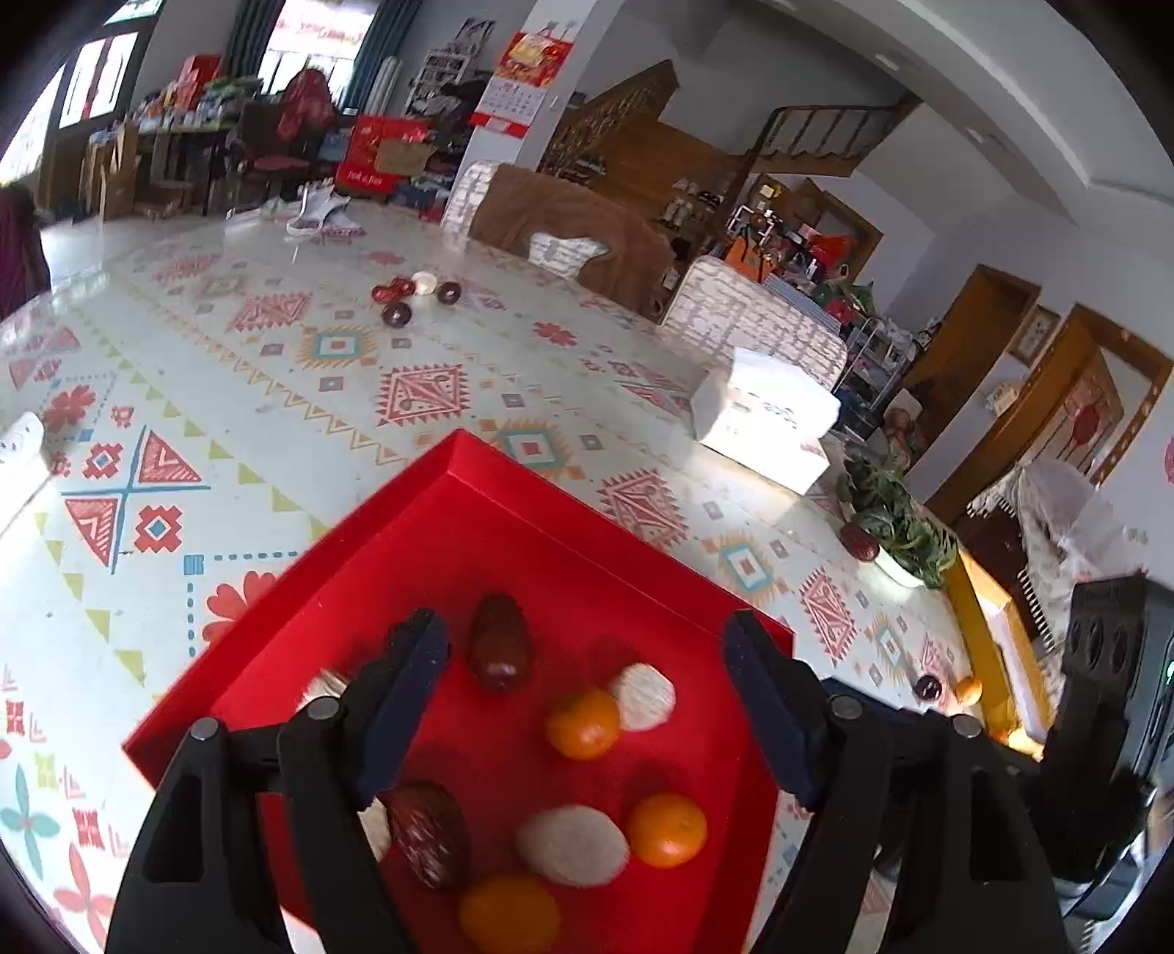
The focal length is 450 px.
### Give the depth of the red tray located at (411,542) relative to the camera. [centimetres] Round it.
22 cm

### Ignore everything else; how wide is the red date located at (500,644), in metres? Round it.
0.03 m

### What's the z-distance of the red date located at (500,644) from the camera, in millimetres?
178 mm

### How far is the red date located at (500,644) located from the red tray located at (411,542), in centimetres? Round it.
8 cm

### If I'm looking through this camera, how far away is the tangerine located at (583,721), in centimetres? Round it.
16 cm

